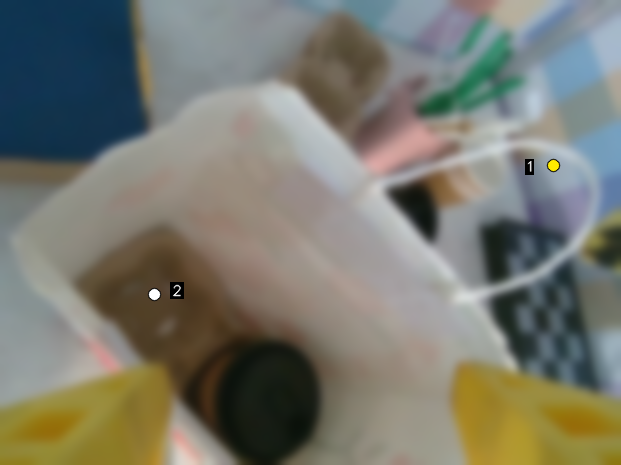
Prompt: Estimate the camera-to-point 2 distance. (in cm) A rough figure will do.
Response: Around 37 cm.

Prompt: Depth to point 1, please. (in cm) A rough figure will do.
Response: Around 78 cm.

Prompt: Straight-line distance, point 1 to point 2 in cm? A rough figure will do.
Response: Around 78 cm.

